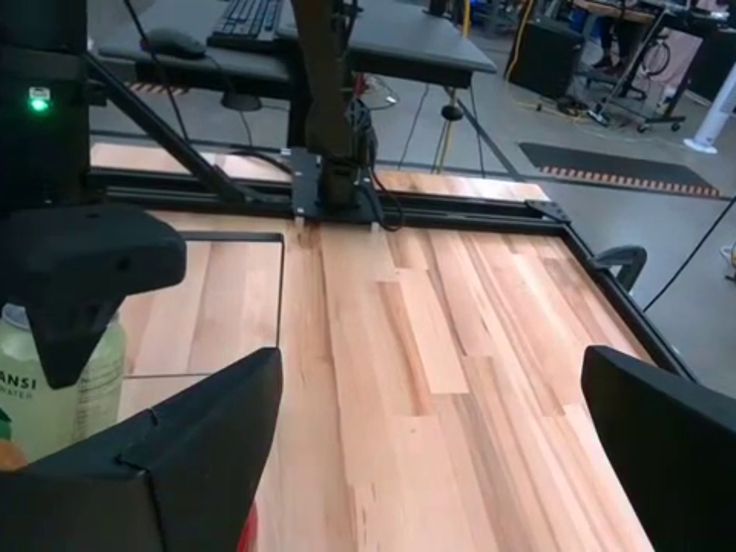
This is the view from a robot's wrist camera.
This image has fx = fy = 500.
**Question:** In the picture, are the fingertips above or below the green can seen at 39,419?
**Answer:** Above

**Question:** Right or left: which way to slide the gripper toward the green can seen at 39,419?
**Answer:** Left

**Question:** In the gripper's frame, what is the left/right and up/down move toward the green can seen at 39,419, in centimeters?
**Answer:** 19.1 centimeters to the left, then 9.9 centimeters down

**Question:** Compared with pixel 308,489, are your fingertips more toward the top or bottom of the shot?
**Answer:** Top

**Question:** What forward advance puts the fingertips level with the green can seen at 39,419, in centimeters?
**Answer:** About 11.3 centimeters

